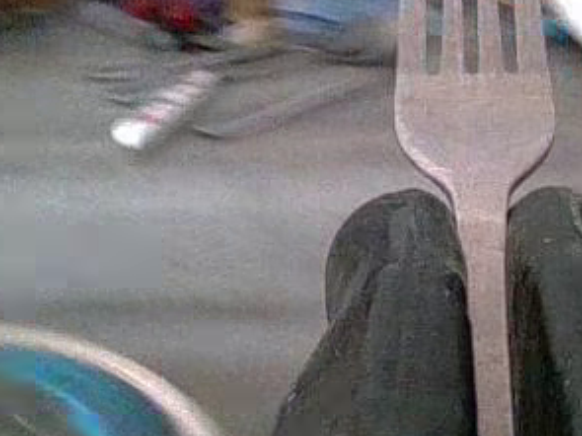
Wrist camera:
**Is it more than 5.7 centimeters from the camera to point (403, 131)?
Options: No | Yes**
Yes

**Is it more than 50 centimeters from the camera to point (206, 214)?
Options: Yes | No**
No

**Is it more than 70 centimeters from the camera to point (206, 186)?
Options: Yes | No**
No

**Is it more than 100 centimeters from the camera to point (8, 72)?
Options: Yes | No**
No

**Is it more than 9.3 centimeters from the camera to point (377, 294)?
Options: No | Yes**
No

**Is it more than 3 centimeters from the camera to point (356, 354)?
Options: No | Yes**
Yes

